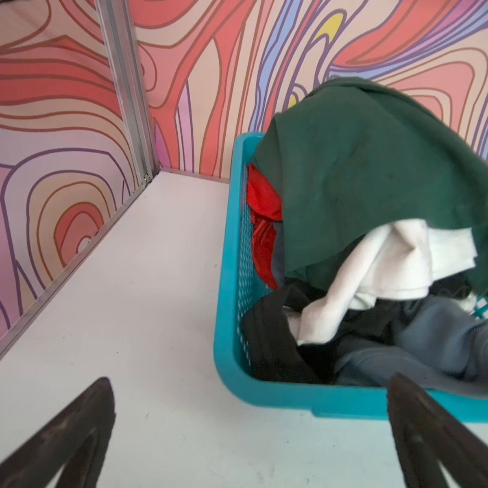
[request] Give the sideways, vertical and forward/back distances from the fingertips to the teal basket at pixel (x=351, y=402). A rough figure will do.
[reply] right: 7 cm, down: 7 cm and forward: 5 cm
